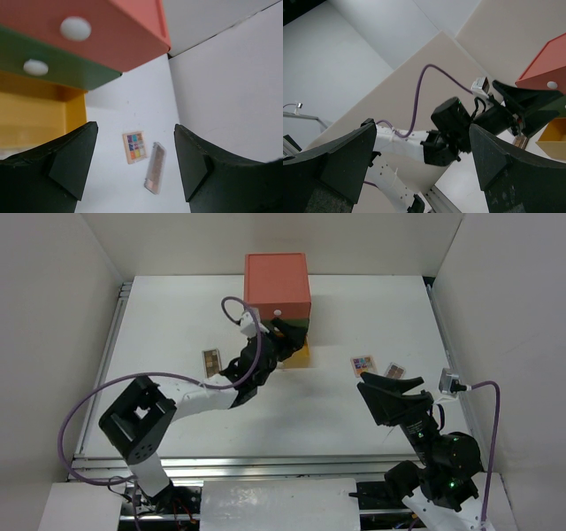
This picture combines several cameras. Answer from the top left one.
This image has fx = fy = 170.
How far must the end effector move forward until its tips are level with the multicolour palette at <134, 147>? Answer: 11.5 centimeters
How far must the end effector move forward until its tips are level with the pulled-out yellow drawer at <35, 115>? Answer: 7.7 centimeters
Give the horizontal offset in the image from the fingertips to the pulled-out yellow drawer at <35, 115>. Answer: left: 15.9 centimeters
